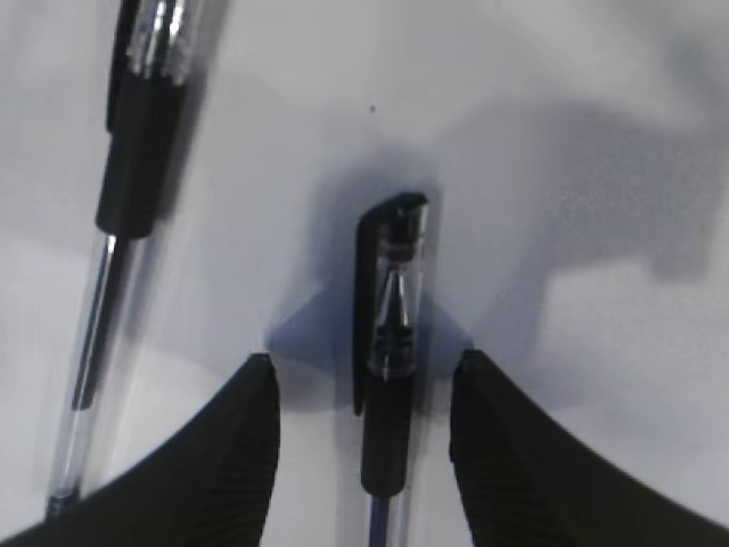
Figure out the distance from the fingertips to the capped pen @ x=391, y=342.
1.5 centimetres
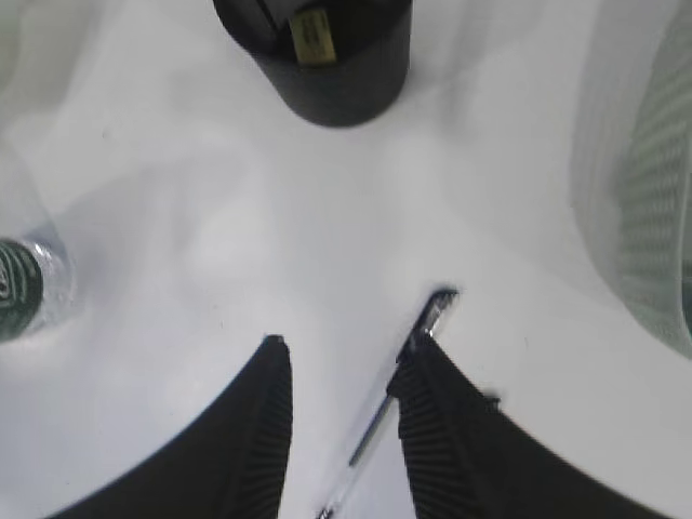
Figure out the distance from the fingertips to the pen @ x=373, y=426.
19.2 centimetres
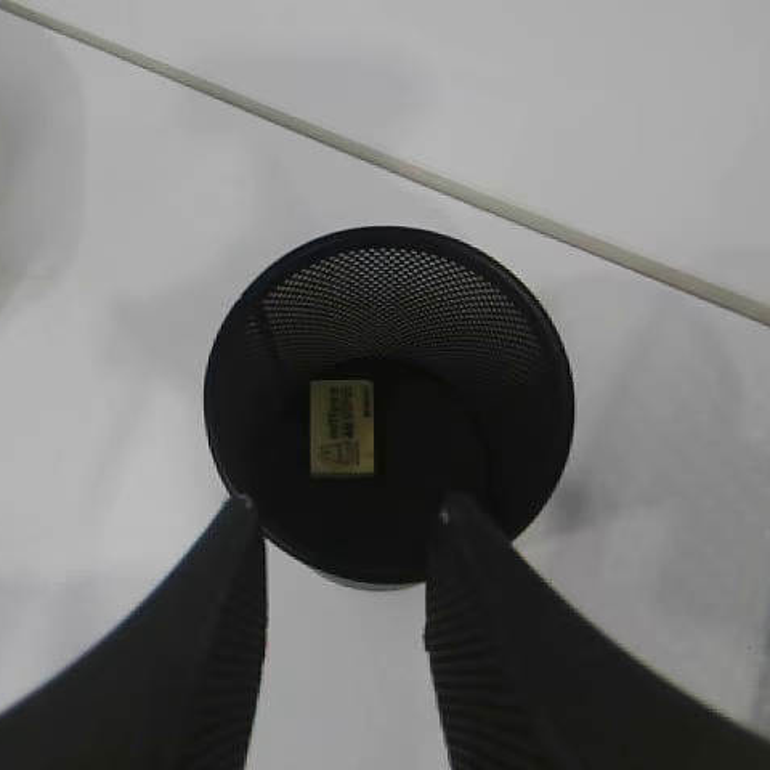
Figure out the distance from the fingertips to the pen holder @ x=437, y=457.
15.2 centimetres
